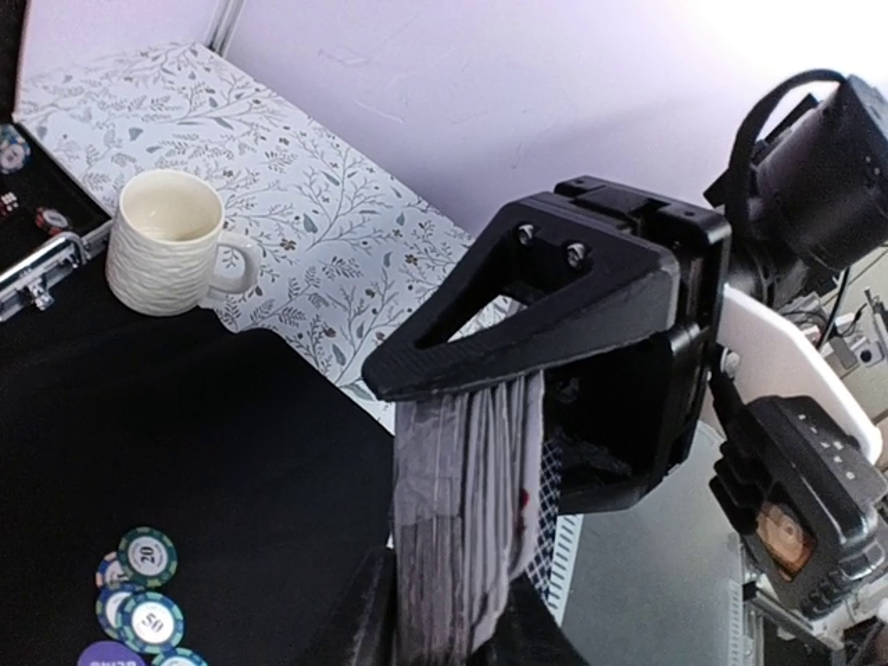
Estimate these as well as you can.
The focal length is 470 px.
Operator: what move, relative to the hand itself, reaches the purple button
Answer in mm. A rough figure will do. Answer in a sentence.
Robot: Seen from the gripper's frame, the fingertips reach the purple button by moving 202 millimetres left, 169 millimetres down and 24 millimetres forward.
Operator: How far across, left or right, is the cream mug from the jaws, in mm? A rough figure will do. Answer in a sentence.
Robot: The TCP must translate sideways to align with the cream mug, by 204 millimetres left.
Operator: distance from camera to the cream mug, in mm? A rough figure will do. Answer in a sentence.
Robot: The depth at the cream mug is 312 millimetres.
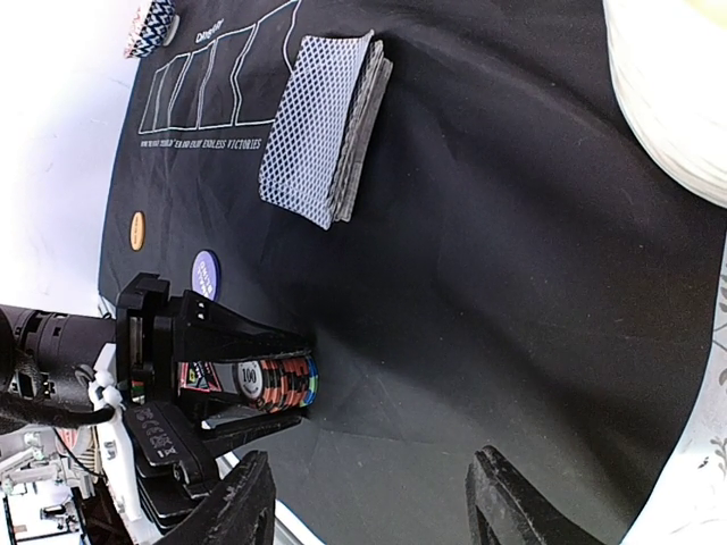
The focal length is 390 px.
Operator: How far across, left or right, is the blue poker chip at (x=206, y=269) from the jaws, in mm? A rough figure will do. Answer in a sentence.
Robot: The TCP must translate sideways to align with the blue poker chip at (x=206, y=269), by 132 millimetres left.
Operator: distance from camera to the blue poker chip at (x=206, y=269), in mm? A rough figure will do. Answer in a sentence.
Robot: The depth at the blue poker chip at (x=206, y=269) is 301 millimetres.
